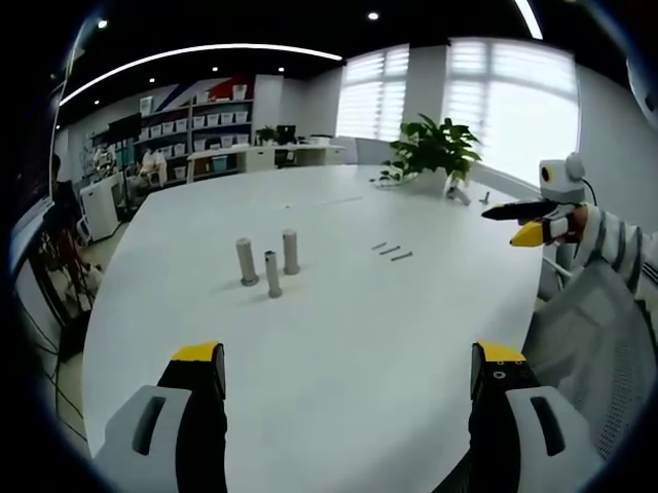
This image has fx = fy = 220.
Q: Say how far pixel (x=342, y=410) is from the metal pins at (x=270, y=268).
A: about 175 mm
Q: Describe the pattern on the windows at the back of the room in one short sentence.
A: The windows have horizontal stripes from the blinds.
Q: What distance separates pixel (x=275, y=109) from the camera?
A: about 4384 mm
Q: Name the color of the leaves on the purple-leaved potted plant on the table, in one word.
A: Green
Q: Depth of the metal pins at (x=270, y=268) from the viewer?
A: about 250 mm
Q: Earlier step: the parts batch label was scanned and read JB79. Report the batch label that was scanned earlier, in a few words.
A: Batch label JB79
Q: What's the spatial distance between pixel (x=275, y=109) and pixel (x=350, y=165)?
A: about 4649 mm
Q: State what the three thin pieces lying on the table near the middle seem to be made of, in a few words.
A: Metal, by the look of them
